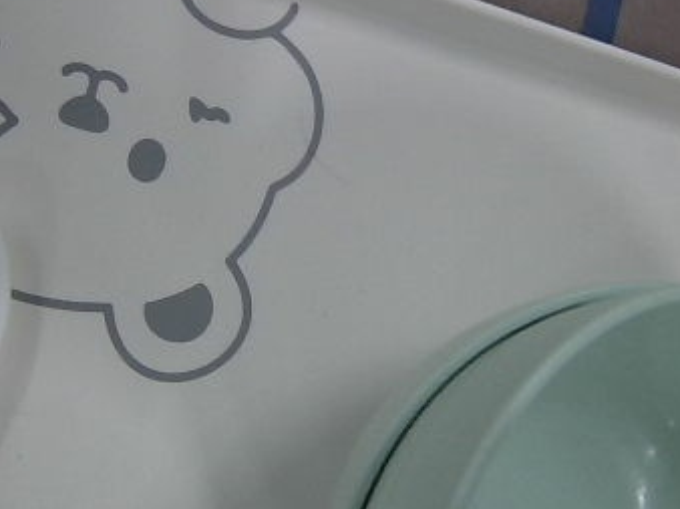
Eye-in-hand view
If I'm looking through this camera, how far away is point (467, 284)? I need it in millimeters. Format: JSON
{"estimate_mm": 244}

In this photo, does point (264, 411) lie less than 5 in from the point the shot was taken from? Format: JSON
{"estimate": false}

